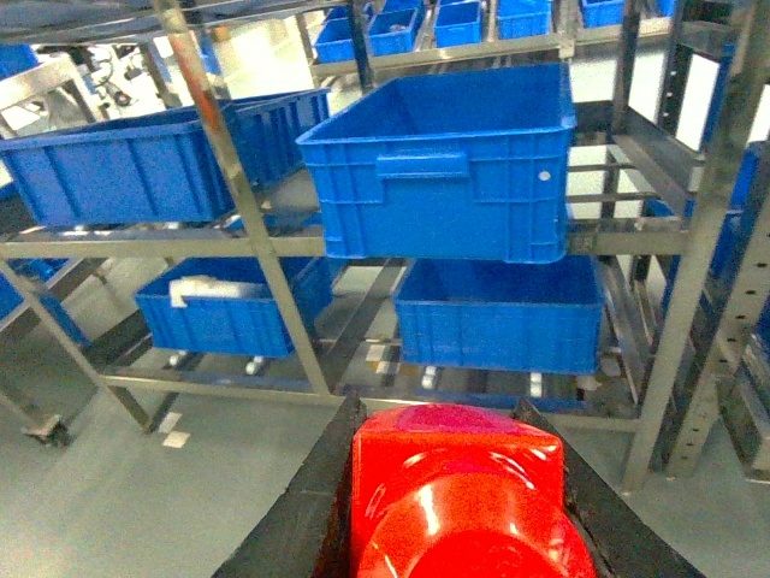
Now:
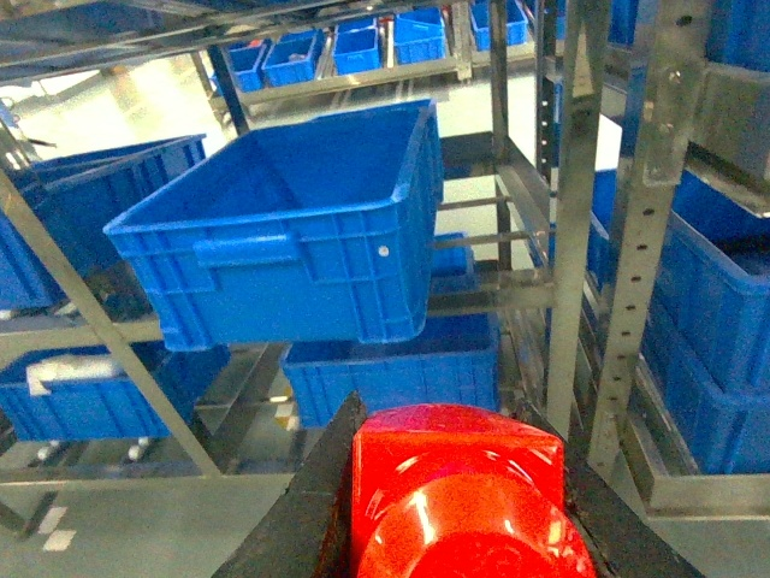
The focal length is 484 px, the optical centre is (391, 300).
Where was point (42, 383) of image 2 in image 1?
[182, 297]
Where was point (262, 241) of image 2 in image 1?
[438, 158]
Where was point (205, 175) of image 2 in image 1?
[360, 111]
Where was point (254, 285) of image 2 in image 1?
[419, 200]
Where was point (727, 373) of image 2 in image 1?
out of view
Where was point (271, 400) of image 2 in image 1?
[367, 341]
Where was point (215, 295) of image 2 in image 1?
[381, 208]
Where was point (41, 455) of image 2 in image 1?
[172, 361]
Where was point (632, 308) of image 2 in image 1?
[763, 266]
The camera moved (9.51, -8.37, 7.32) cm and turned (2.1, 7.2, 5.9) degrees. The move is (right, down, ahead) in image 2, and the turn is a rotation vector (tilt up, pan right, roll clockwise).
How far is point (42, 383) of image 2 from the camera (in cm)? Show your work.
Match in image 1: (182, 297)
Lens distortion: small
With the camera's turn undone = (182, 297) rotated by (-2.1, -7.2, -5.9) degrees = (107, 341)
Shift in x = 107 - 42 = 65 px
Pixels from centre = 107 - 391 = -284 px
Depth = (focal length * move right - pixels from centre * move ahead) / shift = (484 * 9.51 - (-284) * 7.32) / 65 = (4602.84 - (-2078.88)) / 65 = 6681.72 / 65 = 102.8 cm
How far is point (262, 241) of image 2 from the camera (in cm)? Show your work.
Match in image 1: (438, 158)
Lens distortion: small
With the camera's turn undone = (438, 158) rotated by (-2.1, -7.2, -5.9) degrees = (363, 176)
Shift in x = 363 - 262 = 101 px
Pixels from centre = 363 - 391 = -28 px
Depth = (focal length * move right - pixels from centre * move ahead) / shift = (484 * 9.51 - (-28) * 7.32) / 101 = (4602.84 - (-204.96)) / 101 = 4807.8 / 101 = 47.6 cm
